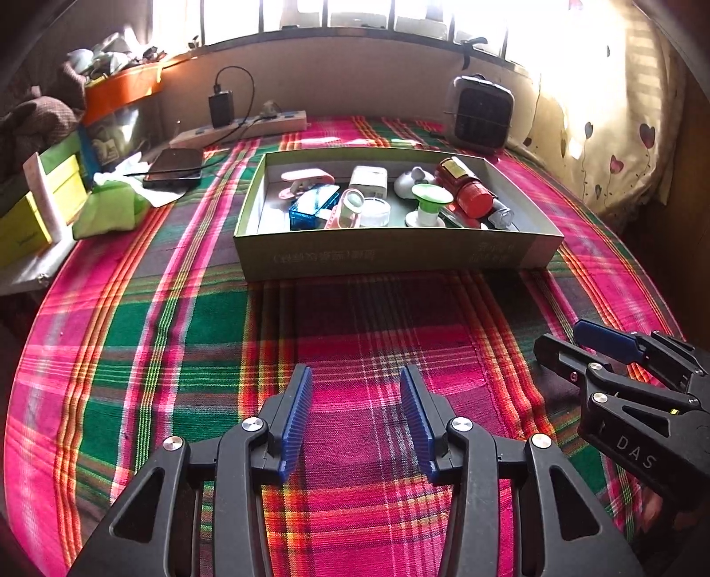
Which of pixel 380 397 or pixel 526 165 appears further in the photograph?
pixel 526 165

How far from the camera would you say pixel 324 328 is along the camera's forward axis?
5.87 inches

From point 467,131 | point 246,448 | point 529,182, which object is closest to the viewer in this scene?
point 246,448

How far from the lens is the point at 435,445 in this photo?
0.231 ft

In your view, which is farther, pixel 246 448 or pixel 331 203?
pixel 331 203

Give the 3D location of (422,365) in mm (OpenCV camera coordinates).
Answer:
(36, 33, 137)

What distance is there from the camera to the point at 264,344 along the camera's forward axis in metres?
0.141

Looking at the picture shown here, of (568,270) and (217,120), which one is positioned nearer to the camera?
(568,270)

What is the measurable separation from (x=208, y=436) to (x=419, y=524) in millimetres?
104

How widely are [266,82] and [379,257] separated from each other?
567 mm

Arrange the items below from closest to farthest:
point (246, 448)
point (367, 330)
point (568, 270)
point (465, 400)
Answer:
point (246, 448) → point (465, 400) → point (367, 330) → point (568, 270)

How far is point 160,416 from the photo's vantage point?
10.7 centimetres

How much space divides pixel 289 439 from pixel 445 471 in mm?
48

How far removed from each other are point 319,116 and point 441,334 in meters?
0.578

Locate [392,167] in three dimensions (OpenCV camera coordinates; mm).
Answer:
(40, -140, 261)

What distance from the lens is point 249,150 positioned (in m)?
0.338

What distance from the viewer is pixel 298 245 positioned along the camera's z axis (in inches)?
5.87

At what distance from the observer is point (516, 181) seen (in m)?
0.323

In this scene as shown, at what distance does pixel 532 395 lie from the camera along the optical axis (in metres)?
0.124

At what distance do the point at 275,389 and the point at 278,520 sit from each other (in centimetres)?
6.4

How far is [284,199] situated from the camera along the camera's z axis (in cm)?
22.0

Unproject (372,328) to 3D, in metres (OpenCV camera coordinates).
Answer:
(0.010, 0.015, 0.151)
